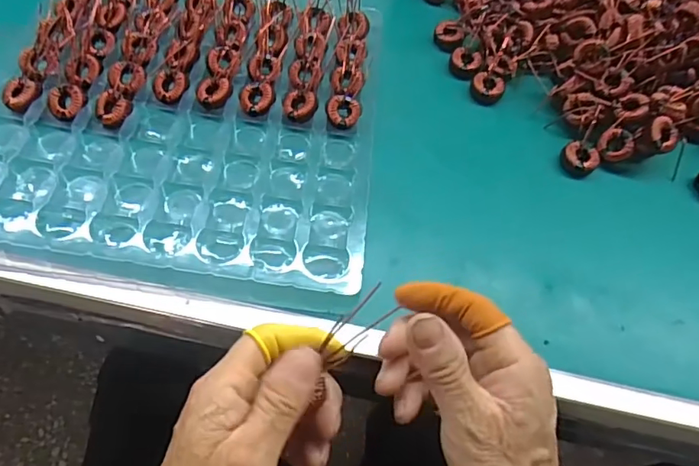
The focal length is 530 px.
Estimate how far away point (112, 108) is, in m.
0.387
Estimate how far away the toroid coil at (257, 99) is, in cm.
41.3
